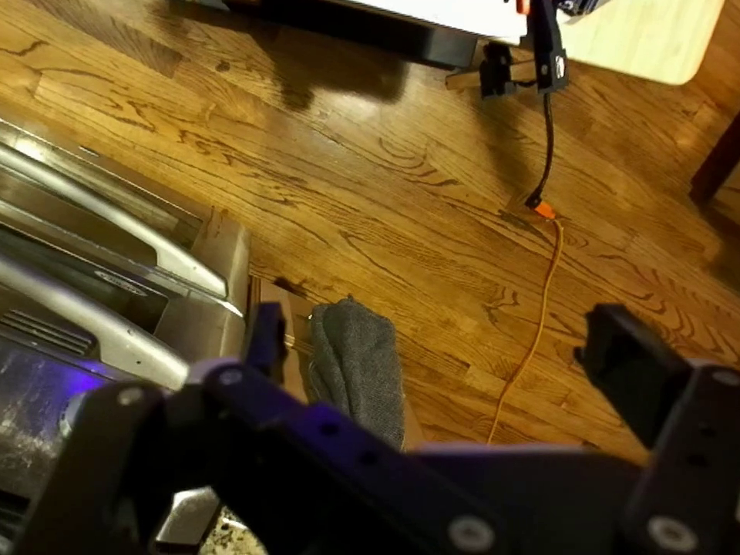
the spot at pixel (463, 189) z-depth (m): 1.44
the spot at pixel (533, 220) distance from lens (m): 1.50
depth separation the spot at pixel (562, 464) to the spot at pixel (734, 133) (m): 1.42
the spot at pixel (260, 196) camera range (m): 1.36
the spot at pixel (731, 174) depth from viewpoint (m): 1.47
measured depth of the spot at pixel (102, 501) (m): 0.08
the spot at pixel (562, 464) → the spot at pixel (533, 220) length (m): 1.47
